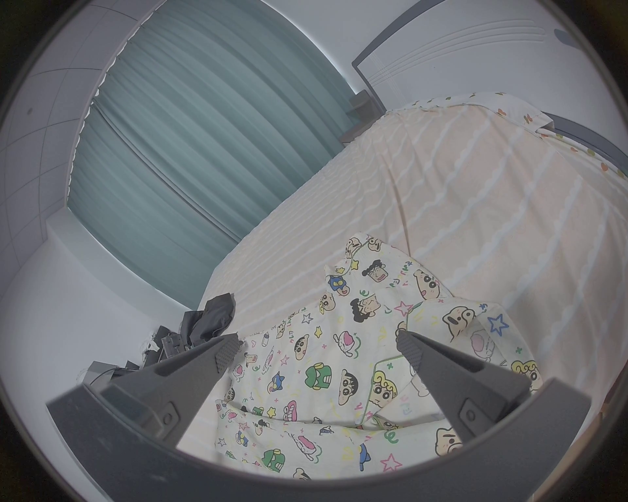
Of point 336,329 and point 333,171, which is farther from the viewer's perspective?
point 333,171

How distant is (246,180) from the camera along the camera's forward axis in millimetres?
1387

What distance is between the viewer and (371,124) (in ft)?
3.14

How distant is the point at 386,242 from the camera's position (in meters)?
0.33

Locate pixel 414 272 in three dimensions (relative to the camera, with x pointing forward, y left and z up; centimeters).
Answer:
(24.0, -15.8, -3.3)

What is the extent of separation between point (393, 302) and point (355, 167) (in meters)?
0.64

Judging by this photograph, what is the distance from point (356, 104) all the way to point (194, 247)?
211.4cm

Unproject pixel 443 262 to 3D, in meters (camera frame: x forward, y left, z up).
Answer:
(0.232, -0.208, -0.018)

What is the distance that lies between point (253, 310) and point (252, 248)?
56.0cm

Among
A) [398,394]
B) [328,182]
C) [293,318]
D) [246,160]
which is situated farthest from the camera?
[246,160]

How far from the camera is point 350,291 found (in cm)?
31.7

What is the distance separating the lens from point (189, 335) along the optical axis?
23.10 inches

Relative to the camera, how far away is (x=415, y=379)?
6.36 inches

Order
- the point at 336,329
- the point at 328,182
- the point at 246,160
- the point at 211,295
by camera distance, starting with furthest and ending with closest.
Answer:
1. the point at 246,160
2. the point at 211,295
3. the point at 328,182
4. the point at 336,329

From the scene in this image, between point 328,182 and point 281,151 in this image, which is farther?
point 281,151

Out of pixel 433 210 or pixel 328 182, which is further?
pixel 328 182

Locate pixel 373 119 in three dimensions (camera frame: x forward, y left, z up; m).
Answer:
(1.037, -0.450, 0.992)

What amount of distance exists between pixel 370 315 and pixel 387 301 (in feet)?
0.15

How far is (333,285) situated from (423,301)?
171mm

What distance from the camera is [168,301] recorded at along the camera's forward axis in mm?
1923

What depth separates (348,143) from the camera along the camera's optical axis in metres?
1.25

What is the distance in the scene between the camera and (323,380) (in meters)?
0.24

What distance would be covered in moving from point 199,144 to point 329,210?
1.38 meters
